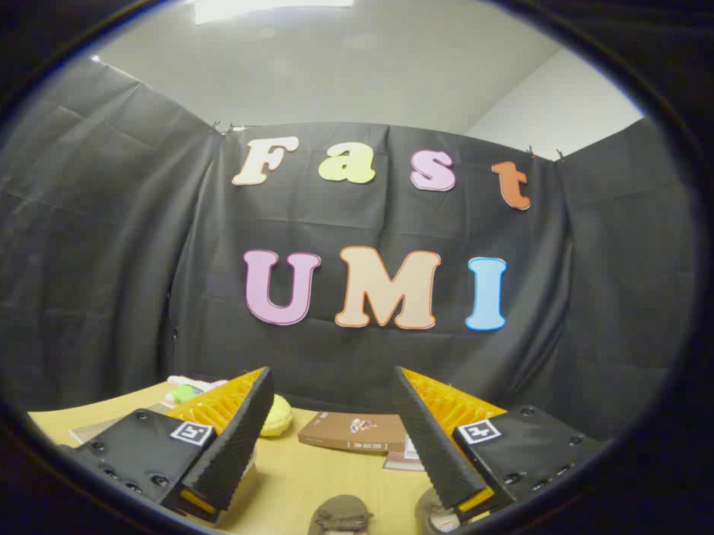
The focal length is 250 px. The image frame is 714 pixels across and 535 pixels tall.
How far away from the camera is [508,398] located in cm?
71.4

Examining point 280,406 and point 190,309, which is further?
point 190,309

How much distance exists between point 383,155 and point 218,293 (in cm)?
95.2

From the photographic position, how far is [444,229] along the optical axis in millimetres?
899

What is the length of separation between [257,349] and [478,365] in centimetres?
83.2

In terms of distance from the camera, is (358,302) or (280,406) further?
(358,302)

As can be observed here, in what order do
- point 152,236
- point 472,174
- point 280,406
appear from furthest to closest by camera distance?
point 472,174 > point 152,236 > point 280,406

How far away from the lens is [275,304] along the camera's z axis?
0.874 m

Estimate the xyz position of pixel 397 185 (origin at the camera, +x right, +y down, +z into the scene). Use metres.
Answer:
(0.166, -0.384, 0.952)

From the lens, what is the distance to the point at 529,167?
0.910m

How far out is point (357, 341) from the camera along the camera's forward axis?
0.832 m

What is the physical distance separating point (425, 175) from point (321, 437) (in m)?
1.093

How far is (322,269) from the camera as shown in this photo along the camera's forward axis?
890mm

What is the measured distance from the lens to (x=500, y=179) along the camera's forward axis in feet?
3.014

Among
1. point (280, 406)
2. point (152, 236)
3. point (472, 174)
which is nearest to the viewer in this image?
point (280, 406)

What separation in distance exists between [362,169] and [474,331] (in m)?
0.851

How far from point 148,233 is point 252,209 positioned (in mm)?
468

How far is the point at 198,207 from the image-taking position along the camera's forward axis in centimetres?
89.9

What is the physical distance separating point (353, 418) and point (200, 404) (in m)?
0.631

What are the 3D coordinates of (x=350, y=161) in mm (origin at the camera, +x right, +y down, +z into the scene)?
(-23, -523, 981)

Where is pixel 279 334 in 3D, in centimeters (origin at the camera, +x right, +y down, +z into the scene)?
(-28.3, 27.9, 84.6)

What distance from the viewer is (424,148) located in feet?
3.184
